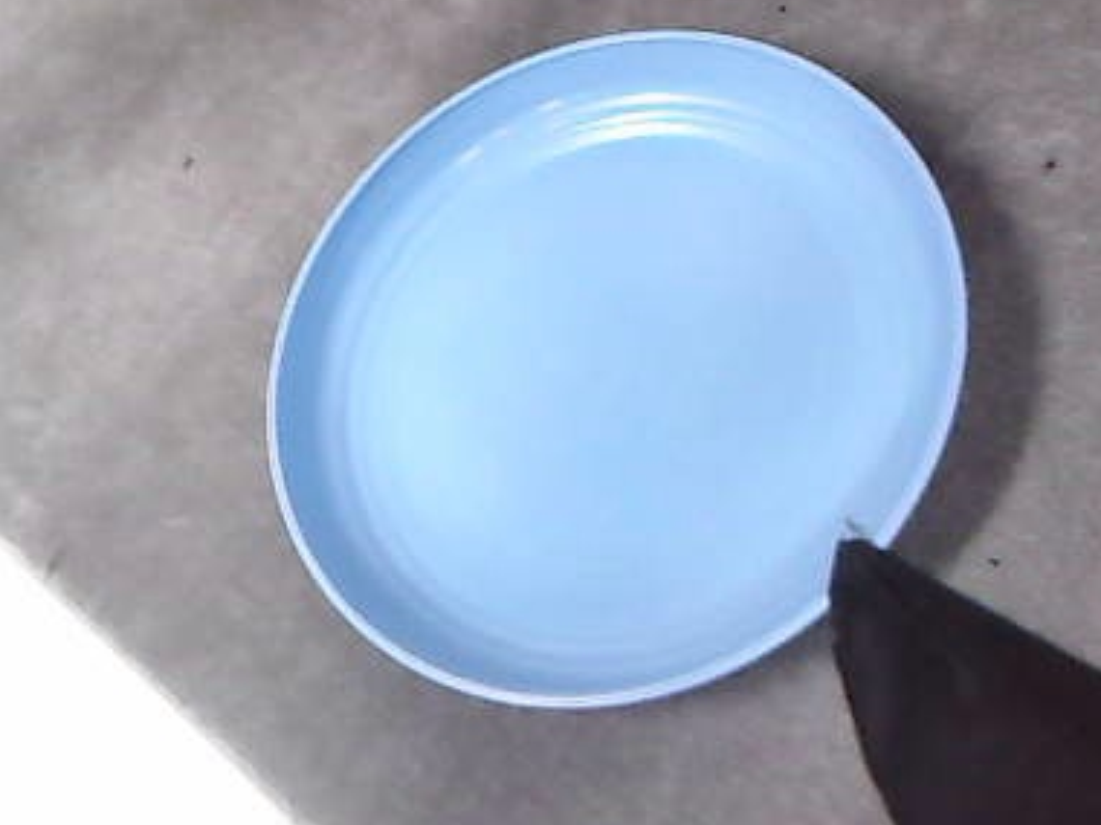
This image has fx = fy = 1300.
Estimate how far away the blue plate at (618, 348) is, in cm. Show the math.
Real size ~ 19.6 cm
Opposite edges: (358, 627), (876, 109)
Size in pixels = sqrt((876 - 358)**2 + (627 - 109)**2) = 733 px
Distance from the camera = focal length * real size / size in pixels = 1300 * 19.6 / 733 = 34.8 cm
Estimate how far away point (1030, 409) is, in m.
0.318
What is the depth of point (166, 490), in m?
0.440
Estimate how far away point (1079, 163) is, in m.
0.339
